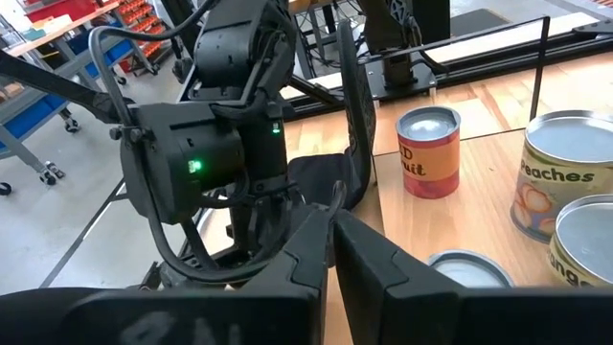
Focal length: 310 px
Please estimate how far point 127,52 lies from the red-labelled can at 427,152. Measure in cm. Somewhere around 513.9 cm.
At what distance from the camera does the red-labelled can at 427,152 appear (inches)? Maybe 12.4 in.
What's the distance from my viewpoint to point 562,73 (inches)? The camera is 20.8 in from point 562,73.
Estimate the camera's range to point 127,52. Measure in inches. The camera is 172.3 in from point 127,52.
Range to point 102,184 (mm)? 2624 mm, roughly.
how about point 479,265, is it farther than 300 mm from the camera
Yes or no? no
